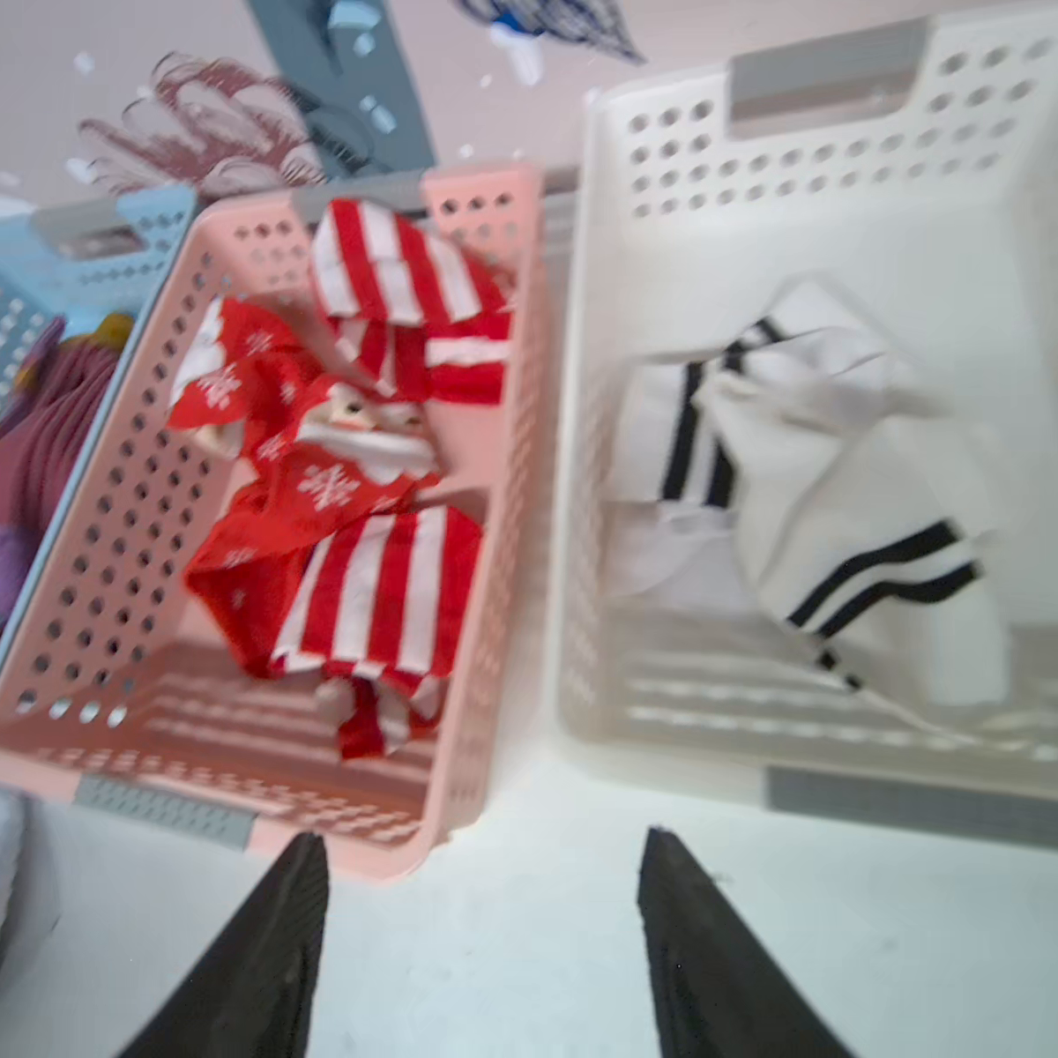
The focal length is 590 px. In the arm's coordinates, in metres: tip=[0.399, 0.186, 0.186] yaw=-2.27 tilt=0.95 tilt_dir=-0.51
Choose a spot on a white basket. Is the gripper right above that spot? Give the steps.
White basket: at (1013, 218)
Spot straight below the gripper: (588, 852)
Error right in the image ≈ 0.227 m
Error up in the image ≈ 0.257 m
Image right, in the arm's axes = (cos(yaw), sin(yaw)) = (cos(-2.27), sin(-2.27)) = (-0.644, -0.765)
Image up, in the arm's axes = (-sin(yaw), cos(yaw)) = (0.765, -0.644)
Move = error right · image right + error up · image up = 0.227 · (-0.644, -0.765) + 0.257 · (0.765, -0.644) = (0.050, -0.339) m
New position = tip + move = (0.399, 0.186) + (0.050, -0.339) = (0.449, -0.153) m
Distance to move = √(0.050² + (-0.339)²) = 0.343 m
Lined up (within 0.02 m)? 0.343 ≥ 0.02, so no
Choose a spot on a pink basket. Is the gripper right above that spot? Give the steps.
Pink basket: at (125, 699)
Spot straight below the gripper: (588, 852)
Error right in the image ≈ -0.229 m
Error up in the image ≈ 0.063 m
Image right, in the arm's axes = (cos(yaw), sin(yaw)) = (cos(-2.27), sin(-2.27)) = (-0.644, -0.765)
Image up, in the arm's axes = (-sin(yaw), cos(yaw)) = (0.765, -0.644)
Move = error right · image right + error up · image up = -0.229 · (-0.644, -0.765) + 0.063 · (0.765, -0.644) = (0.196, 0.135) m
New position = tip + move = (0.399, 0.186) + (0.196, 0.135) = (0.595, 0.321) m
Distance to move = √(0.196² + 0.135²) = 0.238 m
Lined up (within 0.02 m)? 0.238 ≥ 0.02, so no
